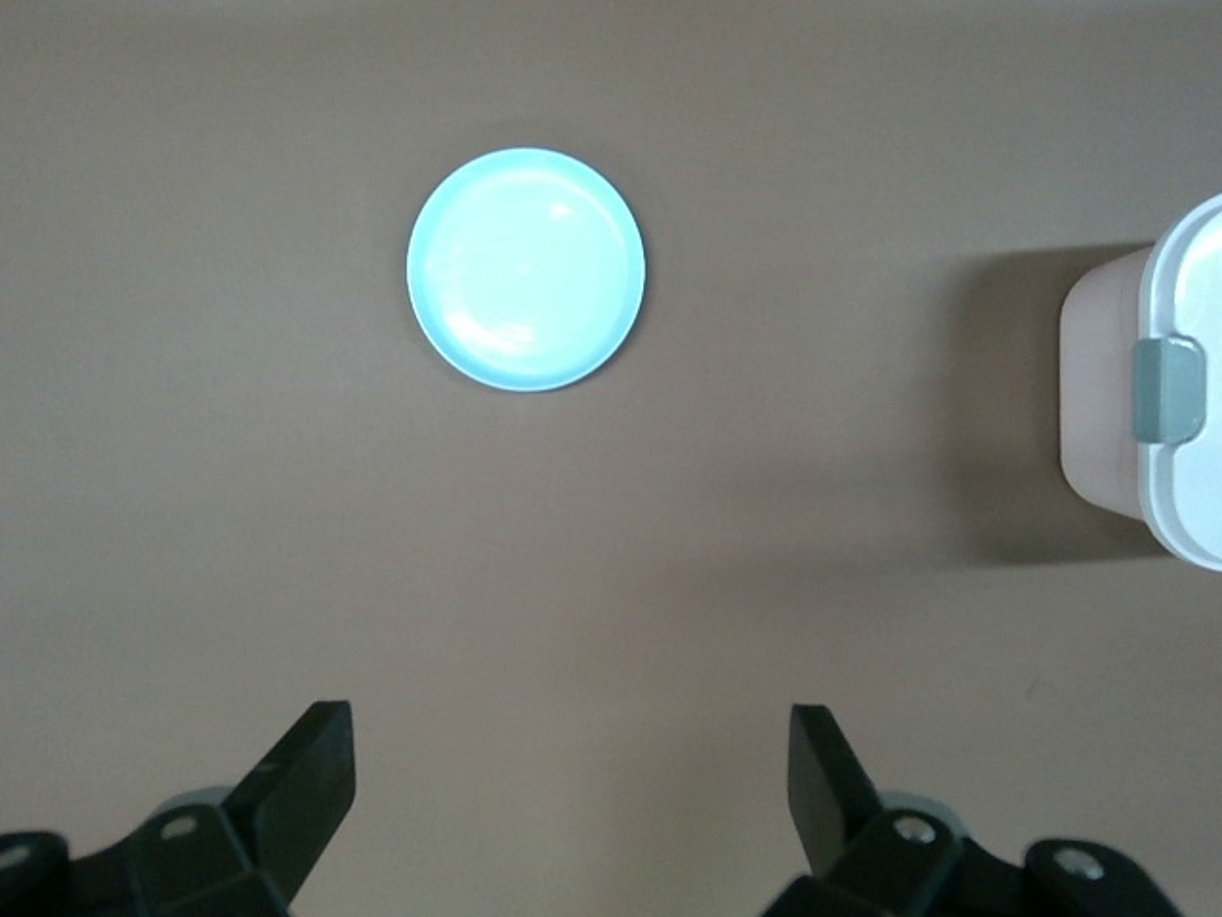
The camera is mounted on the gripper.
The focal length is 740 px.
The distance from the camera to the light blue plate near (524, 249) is 0.585 metres.
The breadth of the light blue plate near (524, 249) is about 0.185 metres.
